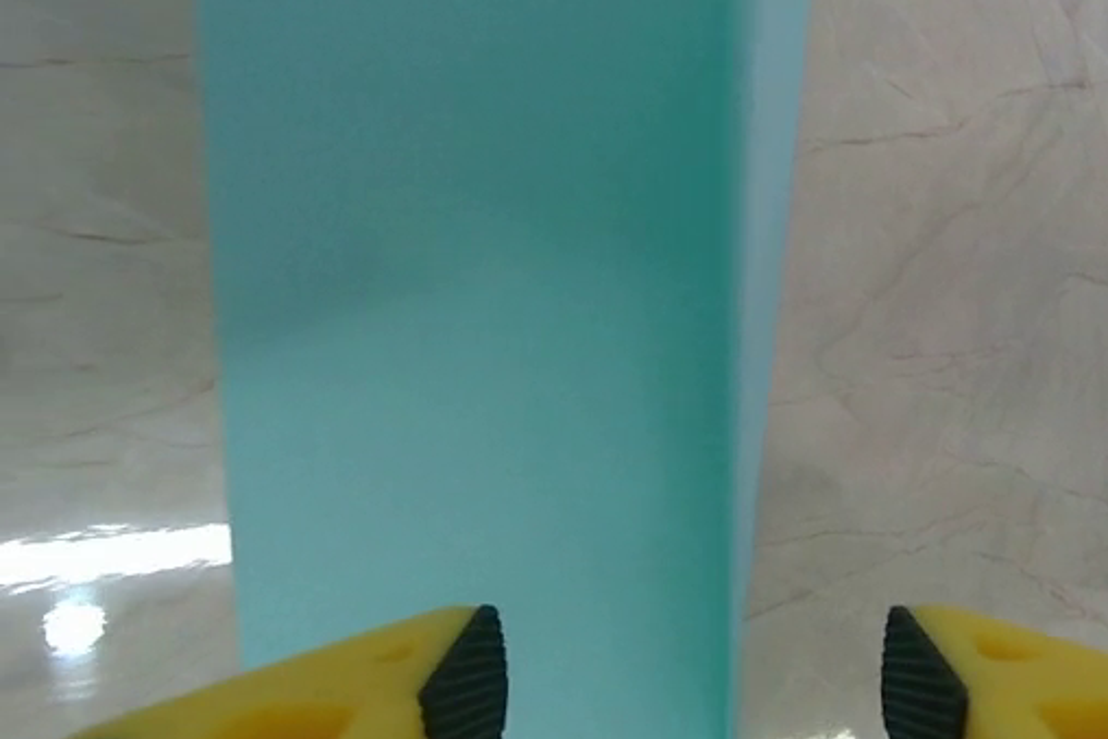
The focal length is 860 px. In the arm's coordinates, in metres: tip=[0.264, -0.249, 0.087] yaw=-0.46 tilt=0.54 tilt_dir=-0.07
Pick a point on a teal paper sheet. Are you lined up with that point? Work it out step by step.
Teal paper sheet: pixel (502, 168)
Going straight down, the gripper lands at: (502, 440)
Gap right in the picture ≈ 0.002 m
Gap up in the picture ≈ 0.047 m
Picture right, in the arm's axes = (cos(yaw), sin(yaw)) = (cos(-0.46), sin(-0.46)) = (0.896, -0.444)
Picture up, in the arm's axes = (-sin(yaw), cos(yaw)) = (0.444, 0.896)
Move = gap right × picture right + gap up × picture up = 0.002 × (0.896, -0.444) + 0.047 × (0.444, 0.896) = (0.023, 0.041) m
Goal = tip + move = (0.264, -0.249) + (0.023, 0.041) = (0.287, -0.208) m
Length of the move = √(0.023² + 0.041²) = 0.047 m
Lined up (within 0.02 m)? 0.047 ≥ 0.02, so no
